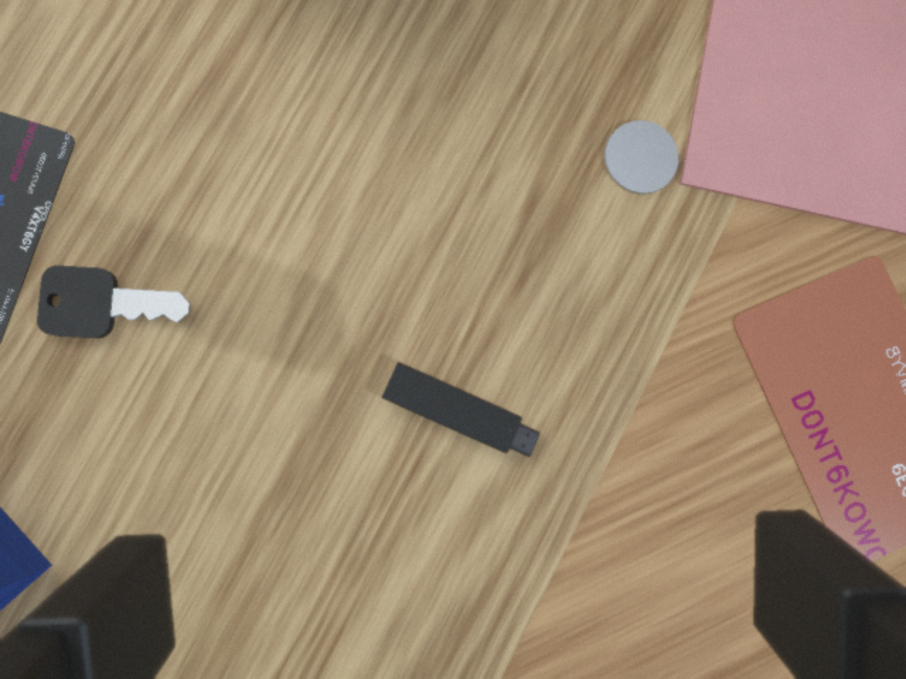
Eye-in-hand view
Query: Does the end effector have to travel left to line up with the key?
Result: yes
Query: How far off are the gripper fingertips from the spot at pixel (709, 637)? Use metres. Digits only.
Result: 0.134
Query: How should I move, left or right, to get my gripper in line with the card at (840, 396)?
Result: right
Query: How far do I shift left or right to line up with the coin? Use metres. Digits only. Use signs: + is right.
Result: 0.059
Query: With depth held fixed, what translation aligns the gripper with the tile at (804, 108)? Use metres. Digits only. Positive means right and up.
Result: 0.112, 0.099
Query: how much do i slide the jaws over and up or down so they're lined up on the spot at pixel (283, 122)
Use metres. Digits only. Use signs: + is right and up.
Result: -0.053, 0.093
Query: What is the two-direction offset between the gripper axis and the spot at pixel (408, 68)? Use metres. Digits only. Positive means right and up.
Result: -0.015, 0.111
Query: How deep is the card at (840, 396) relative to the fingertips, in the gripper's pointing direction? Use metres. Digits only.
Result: 0.109
